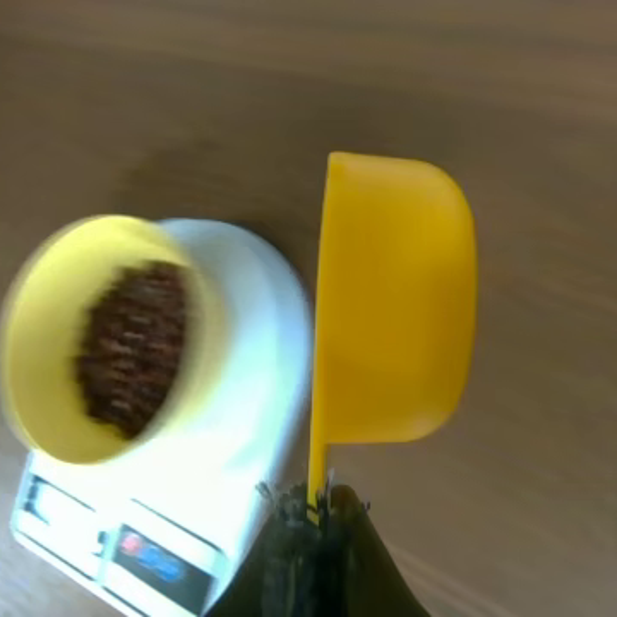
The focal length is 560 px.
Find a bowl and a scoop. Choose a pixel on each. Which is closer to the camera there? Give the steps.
Bowl: pixel (69, 271), depth ≈ 29.6 cm
Scoop: pixel (396, 237), depth ≈ 10.8 cm
Compare the depths: 10.8 < 29.6
Answer: scoop
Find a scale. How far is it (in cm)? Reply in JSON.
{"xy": [143, 523], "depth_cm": 30.4}
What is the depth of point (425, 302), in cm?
10.6
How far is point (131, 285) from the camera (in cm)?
30.7
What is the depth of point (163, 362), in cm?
28.6
